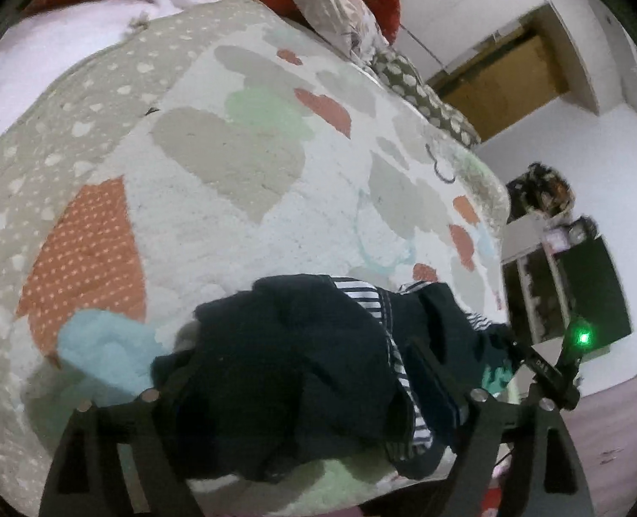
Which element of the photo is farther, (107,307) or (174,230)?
(174,230)

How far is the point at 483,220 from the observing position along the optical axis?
552 millimetres

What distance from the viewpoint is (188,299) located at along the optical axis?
122 millimetres

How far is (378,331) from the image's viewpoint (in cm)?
12.3

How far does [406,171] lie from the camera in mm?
360

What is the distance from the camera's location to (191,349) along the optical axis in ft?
0.37

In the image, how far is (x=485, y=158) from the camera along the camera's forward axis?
8.042ft

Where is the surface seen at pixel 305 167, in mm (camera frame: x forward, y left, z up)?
(221, 11, 80)

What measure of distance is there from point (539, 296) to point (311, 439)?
5.853ft

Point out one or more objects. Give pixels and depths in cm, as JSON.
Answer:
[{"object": "pants", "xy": [300, 365], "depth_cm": 10.3}]

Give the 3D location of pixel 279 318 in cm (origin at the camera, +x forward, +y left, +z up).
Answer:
(12.0, 1.8, -2.8)

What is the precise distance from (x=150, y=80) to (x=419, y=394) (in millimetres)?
288

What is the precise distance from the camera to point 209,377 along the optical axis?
3.40 inches

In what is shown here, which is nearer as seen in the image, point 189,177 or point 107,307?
point 107,307

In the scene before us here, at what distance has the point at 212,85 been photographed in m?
0.19

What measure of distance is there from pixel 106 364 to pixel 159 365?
0.089 ft

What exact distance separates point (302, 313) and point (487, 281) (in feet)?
1.45

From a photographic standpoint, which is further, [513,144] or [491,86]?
[513,144]
